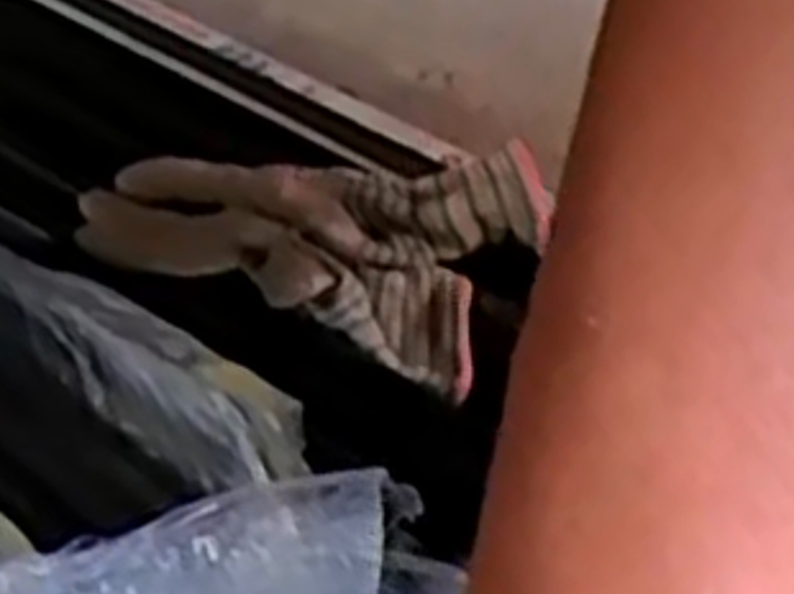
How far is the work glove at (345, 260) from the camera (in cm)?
76.7
